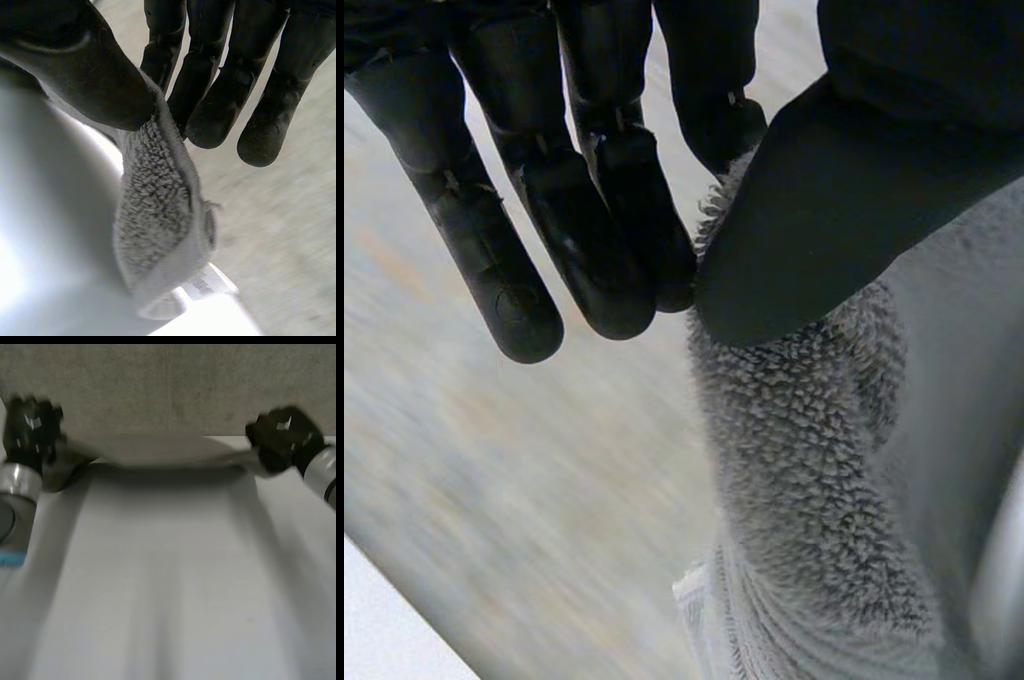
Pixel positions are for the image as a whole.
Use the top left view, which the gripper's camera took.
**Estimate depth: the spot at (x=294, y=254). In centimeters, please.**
About 52.4cm.

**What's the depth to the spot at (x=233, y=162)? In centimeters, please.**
About 59.7cm from the camera.

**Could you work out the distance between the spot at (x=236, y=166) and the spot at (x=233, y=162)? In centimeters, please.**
Around 1.2cm, point to point.

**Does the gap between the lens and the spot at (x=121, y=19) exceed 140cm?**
No

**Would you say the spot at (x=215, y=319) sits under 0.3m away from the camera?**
No

